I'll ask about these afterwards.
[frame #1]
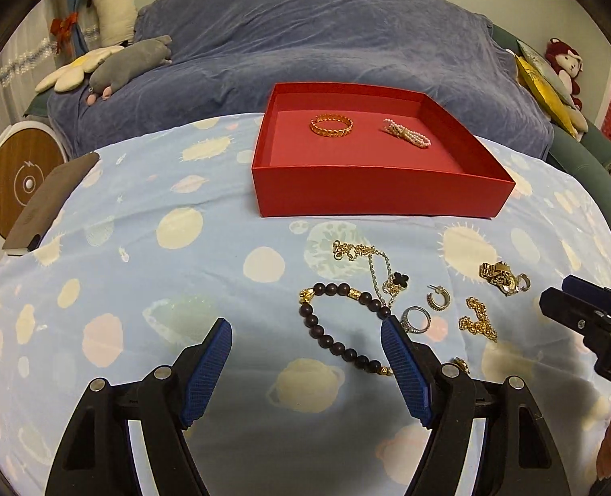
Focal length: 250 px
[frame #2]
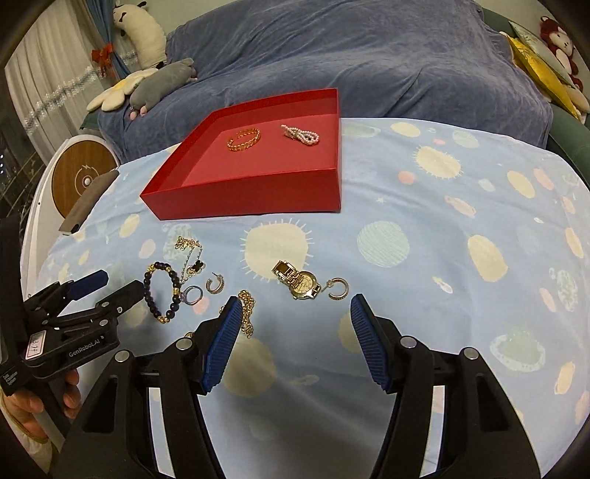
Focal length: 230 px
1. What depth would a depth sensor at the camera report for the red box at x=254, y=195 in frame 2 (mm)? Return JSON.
{"result_mm": 210}
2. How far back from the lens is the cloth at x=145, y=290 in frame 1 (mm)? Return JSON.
{"result_mm": 159}
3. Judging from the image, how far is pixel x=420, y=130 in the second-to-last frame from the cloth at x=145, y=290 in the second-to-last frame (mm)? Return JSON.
{"result_mm": 399}
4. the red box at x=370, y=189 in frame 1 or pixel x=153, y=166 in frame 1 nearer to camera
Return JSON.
{"result": "red box at x=370, y=189 in frame 1"}
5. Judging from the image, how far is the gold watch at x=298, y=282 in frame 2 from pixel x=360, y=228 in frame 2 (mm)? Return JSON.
{"result_mm": 74}
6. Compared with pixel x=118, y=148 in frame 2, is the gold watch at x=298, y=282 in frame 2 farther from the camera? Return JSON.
{"result": false}
